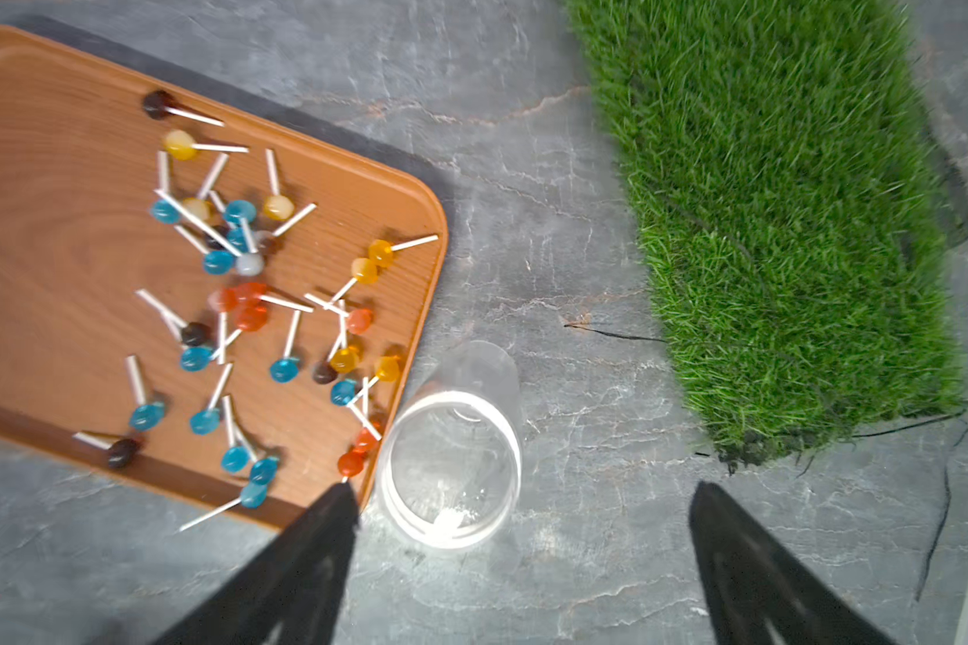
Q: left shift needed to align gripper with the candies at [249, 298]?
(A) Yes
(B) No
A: A
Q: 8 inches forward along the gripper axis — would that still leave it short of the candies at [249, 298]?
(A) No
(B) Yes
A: A
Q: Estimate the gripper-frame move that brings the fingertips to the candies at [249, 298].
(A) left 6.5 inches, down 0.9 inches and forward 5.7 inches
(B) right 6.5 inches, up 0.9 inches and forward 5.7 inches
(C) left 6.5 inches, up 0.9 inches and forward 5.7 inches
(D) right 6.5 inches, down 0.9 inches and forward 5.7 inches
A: A
